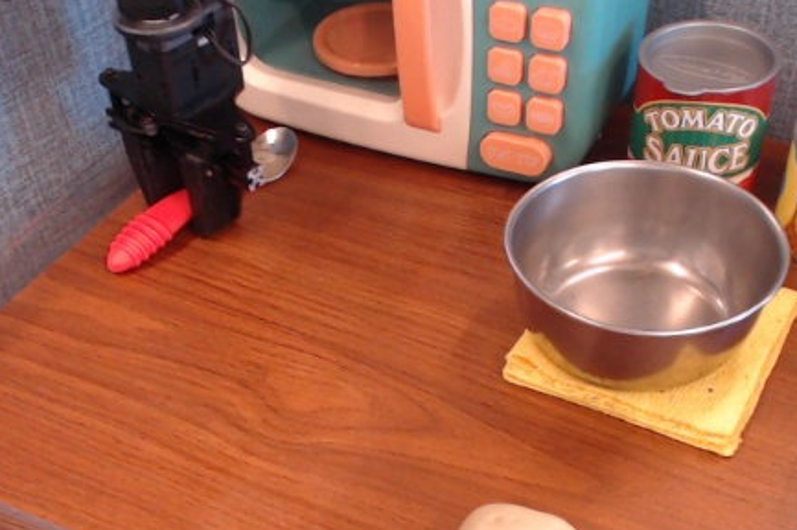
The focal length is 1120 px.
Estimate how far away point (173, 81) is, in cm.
51.5
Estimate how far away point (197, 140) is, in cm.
54.6
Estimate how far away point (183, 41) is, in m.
0.509
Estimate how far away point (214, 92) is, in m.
0.537
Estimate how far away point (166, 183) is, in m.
0.580
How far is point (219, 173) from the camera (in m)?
0.538
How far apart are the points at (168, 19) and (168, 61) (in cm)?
1.8
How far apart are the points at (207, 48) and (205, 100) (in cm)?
2.4
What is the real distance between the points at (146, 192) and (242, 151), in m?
0.081
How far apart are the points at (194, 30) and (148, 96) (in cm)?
4.0
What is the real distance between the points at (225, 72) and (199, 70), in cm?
1.6
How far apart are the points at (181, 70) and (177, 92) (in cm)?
1.0
